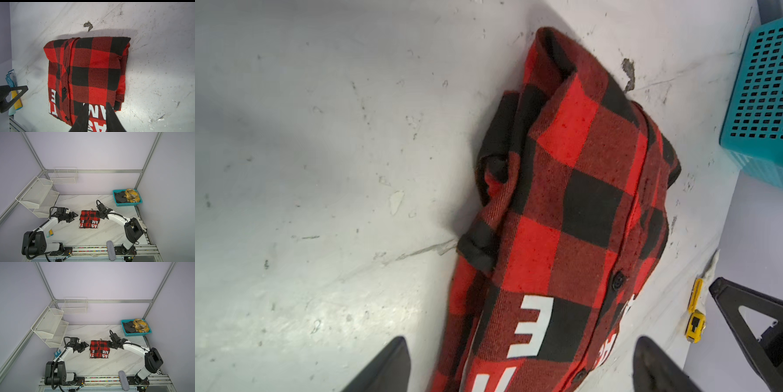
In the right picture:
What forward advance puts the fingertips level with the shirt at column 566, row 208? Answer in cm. around 9.3 centimetres
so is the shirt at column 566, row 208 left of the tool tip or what no
